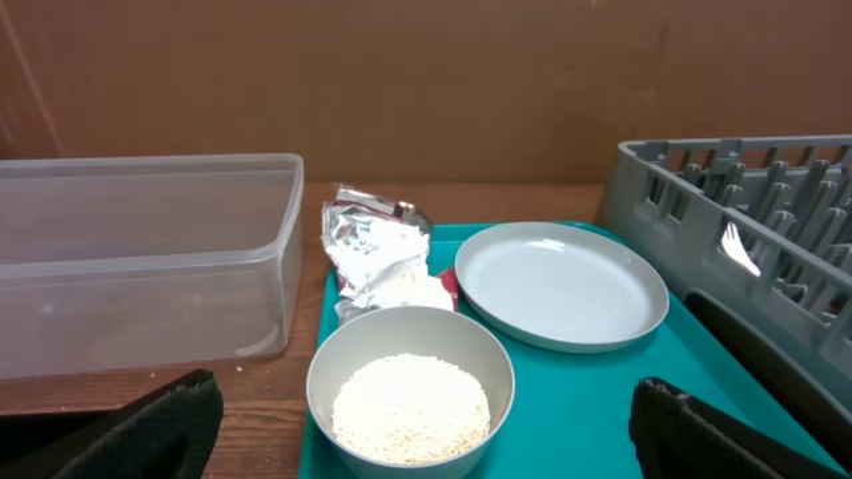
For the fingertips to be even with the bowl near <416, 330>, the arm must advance 174 millimeters.
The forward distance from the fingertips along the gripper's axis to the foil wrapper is 284 millimeters.
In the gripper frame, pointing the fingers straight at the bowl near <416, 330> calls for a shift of 8 millimeters left and 117 millimeters down.
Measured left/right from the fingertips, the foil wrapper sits 46 millimeters left.
